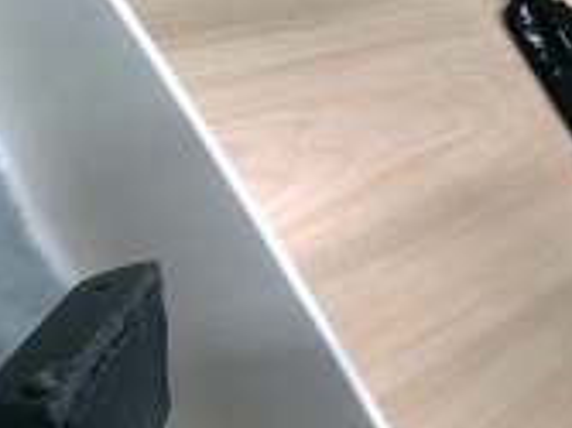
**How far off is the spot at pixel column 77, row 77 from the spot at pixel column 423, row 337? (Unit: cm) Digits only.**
17.0

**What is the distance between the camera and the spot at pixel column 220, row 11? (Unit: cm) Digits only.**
35.4

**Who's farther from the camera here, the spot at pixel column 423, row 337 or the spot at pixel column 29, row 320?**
spot at pixel column 423, row 337

